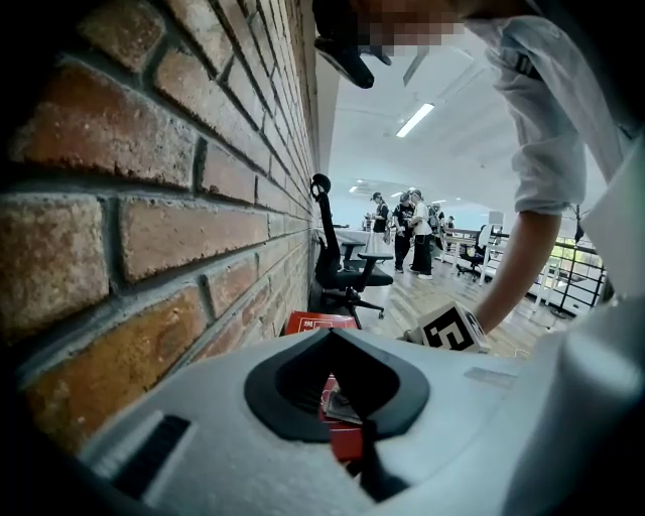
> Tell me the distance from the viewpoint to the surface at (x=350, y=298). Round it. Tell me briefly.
About 131 cm.
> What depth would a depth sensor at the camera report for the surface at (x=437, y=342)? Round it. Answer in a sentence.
That's 14 cm.
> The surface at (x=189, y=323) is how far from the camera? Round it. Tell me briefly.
9 cm.
